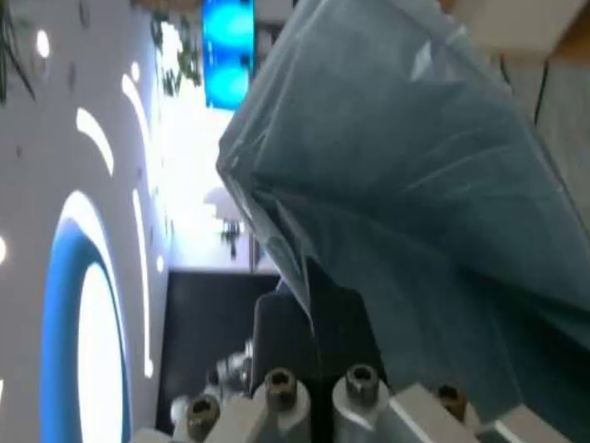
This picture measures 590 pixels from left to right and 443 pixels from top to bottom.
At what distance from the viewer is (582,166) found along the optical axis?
31.41 inches

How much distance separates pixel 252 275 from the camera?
6.456 m

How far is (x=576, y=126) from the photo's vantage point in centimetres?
81.4

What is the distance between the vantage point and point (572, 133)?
825 millimetres

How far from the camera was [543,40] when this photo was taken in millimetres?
491

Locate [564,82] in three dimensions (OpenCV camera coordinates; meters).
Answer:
(0.540, -0.209, 0.847)

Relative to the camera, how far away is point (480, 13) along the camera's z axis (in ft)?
1.496

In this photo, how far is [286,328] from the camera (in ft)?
0.374

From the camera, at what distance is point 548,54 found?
50.3cm

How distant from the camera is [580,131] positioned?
31.64 inches
